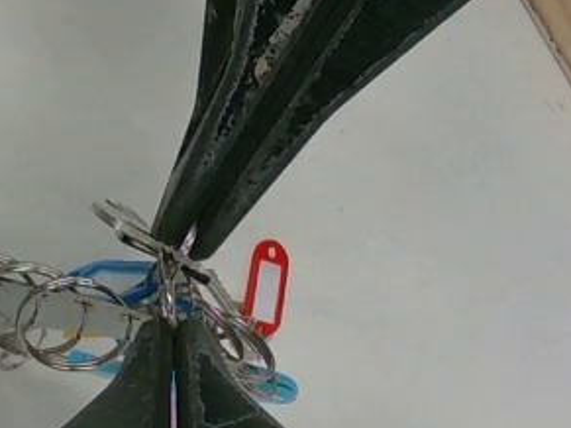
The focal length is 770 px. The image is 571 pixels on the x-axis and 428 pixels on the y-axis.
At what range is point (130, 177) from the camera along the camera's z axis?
33.7 centimetres

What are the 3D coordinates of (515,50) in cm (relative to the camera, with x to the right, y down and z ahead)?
(15.0, -10.8, 53.5)

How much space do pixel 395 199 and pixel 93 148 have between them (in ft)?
0.62

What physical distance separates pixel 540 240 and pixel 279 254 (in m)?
0.23

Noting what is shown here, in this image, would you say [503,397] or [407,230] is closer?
[407,230]

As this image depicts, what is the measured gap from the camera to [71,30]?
0.32m

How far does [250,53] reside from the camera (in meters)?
0.12

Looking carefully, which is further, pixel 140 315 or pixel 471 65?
pixel 471 65

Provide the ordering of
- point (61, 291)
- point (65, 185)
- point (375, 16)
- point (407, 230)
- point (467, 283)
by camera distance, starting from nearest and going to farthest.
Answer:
point (375, 16)
point (61, 291)
point (65, 185)
point (407, 230)
point (467, 283)

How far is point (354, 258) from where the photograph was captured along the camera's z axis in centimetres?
42.3

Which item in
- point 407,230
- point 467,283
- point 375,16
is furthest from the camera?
point 467,283

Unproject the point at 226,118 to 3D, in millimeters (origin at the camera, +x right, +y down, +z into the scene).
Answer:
(-10, -16, 128)

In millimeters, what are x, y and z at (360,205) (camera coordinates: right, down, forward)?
(40, -4, 429)

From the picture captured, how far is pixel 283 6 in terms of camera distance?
11.7cm

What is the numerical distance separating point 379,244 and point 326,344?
67 mm

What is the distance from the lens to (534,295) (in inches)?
20.78

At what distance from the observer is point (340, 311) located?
41.4 cm

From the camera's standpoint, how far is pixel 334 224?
416 millimetres

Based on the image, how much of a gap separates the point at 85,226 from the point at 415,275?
210mm

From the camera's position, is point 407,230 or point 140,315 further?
point 407,230

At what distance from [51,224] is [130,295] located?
176 millimetres

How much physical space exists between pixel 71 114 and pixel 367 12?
0.755 ft

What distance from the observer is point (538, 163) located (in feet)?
1.78
